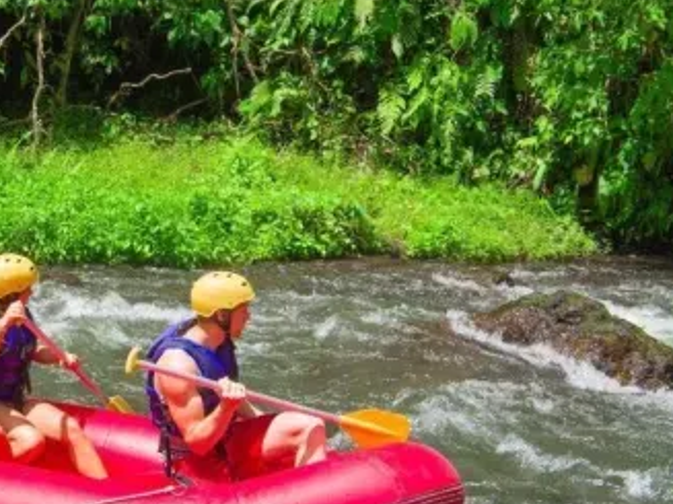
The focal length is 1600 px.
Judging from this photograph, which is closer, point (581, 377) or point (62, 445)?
point (62, 445)

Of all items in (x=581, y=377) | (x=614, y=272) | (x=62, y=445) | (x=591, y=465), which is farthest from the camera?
(x=614, y=272)

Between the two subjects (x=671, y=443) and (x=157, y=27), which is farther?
(x=157, y=27)

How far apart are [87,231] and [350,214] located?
7.40ft

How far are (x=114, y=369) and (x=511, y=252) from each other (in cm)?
479

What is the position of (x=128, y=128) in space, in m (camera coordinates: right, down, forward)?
(-2.00, -1.19, 15.35)

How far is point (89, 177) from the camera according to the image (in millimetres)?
13653

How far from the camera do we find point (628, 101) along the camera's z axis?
14.1 meters

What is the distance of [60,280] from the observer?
1144cm

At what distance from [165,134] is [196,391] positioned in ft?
30.5

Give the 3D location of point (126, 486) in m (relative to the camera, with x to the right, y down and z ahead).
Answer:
(-0.82, 0.92, 6.20)

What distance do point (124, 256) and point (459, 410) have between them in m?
3.95

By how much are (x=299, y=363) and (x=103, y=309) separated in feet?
5.26

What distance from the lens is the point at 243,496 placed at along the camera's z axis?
602cm

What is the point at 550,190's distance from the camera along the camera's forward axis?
14.6 metres

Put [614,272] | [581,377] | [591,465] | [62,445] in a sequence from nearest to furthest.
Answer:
[62,445], [591,465], [581,377], [614,272]

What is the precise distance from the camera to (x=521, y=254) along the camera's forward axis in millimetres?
13448

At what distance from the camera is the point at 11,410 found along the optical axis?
6.86m

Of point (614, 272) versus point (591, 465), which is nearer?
point (591, 465)

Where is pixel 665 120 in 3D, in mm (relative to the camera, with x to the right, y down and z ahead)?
(2715, -1093, 13631)

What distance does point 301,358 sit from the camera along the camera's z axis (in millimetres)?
10006

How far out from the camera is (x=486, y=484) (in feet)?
25.9

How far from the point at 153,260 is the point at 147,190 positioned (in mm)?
1497
